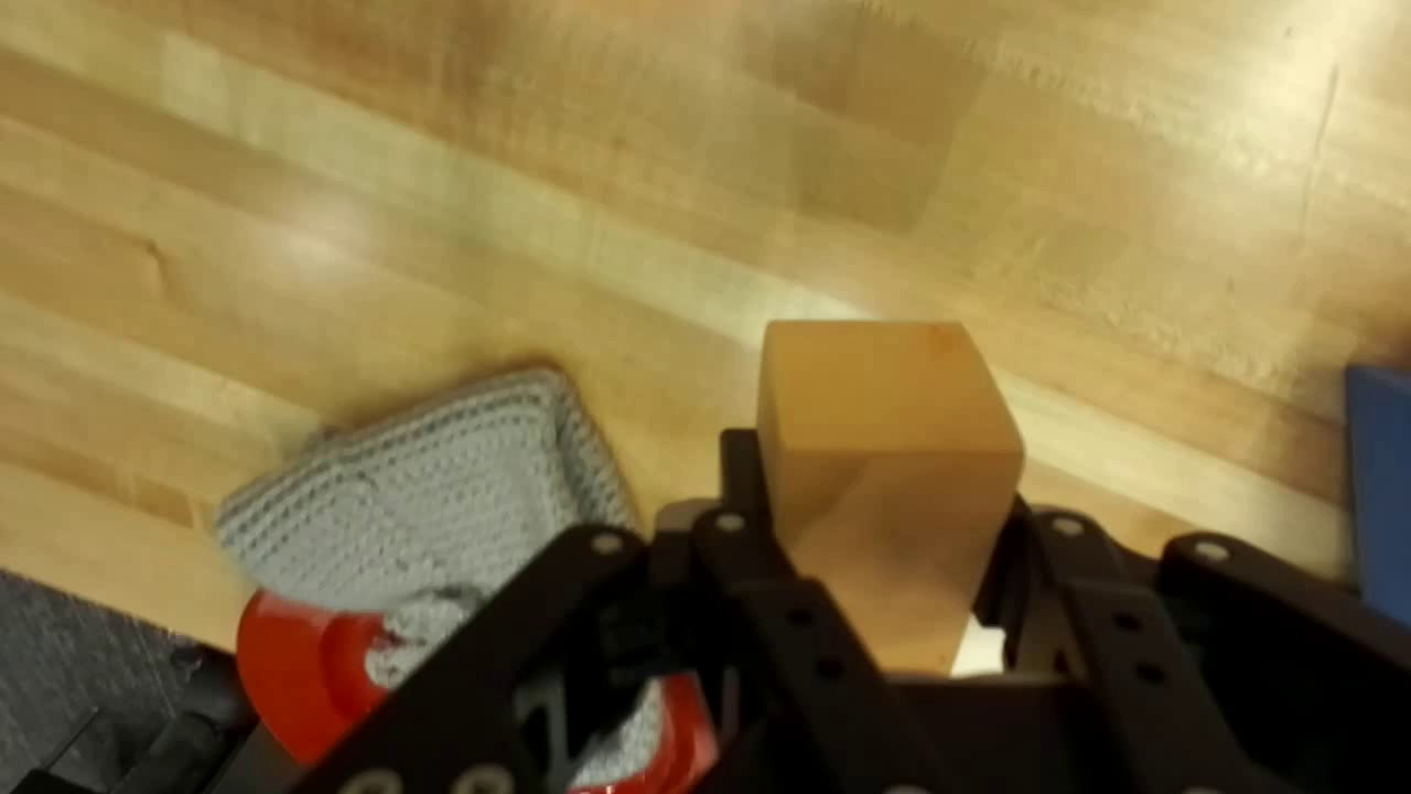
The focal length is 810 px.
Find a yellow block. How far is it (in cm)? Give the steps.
Location: (896, 441)
Edge pixels: (768, 494), (1014, 500)
Span in pixels = √((1014 − 768)² + (500 − 494)²) = 246 px
Actual span ≈ 3.7 cm
Distance from the camera = focal length × actual span / span in pixels = 810 × 3.7 / 246 = 12.2 cm
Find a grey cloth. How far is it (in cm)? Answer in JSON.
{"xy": [424, 501], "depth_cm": 27.4}
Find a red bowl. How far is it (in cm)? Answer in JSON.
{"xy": [277, 674], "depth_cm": 36.3}
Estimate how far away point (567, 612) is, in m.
0.102
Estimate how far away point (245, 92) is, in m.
0.242
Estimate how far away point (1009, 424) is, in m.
0.121
